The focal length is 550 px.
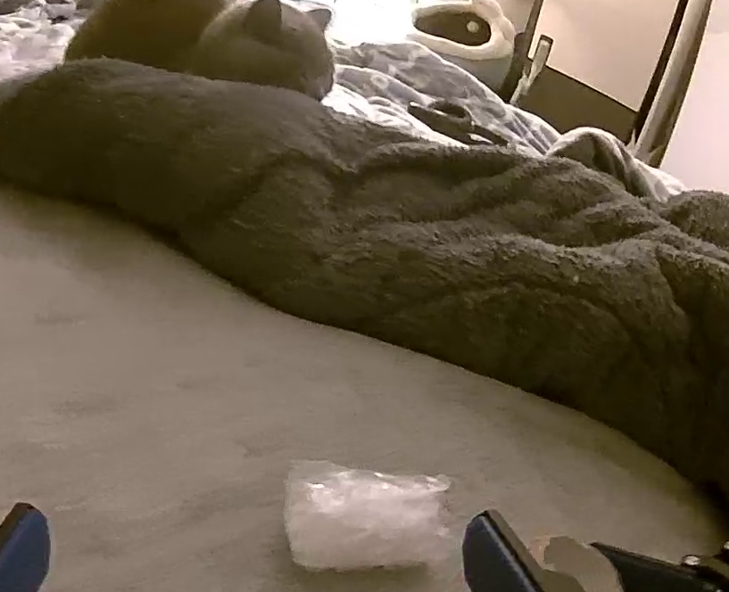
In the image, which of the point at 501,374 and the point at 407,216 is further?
the point at 407,216

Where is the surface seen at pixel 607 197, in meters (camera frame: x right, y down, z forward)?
(0.212, -0.088, 0.438)

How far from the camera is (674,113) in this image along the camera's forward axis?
5.977 ft

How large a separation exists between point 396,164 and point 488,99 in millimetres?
910

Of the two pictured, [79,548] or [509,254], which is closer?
[79,548]

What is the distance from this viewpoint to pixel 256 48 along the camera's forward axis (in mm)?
380

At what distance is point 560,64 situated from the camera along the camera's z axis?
1874 millimetres

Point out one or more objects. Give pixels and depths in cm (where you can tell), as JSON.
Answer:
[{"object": "rumpled grey blanket", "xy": [480, 233], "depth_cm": 35.5}, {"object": "grey cat", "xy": [202, 33], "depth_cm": 40.2}, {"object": "crumpled clear plastic wrapper", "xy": [363, 517]}]

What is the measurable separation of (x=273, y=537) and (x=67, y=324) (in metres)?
0.15

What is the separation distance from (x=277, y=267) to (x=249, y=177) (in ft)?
0.18

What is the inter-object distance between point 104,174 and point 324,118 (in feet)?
0.50

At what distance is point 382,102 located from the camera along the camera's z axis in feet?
3.19

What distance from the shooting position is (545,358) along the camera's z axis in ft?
1.01

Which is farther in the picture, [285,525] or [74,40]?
[74,40]

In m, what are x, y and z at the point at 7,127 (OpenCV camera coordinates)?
(-0.233, -0.124, 0.302)

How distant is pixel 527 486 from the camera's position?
0.26m

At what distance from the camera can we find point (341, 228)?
1.104 feet

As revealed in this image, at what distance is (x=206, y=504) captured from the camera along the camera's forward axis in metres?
0.19
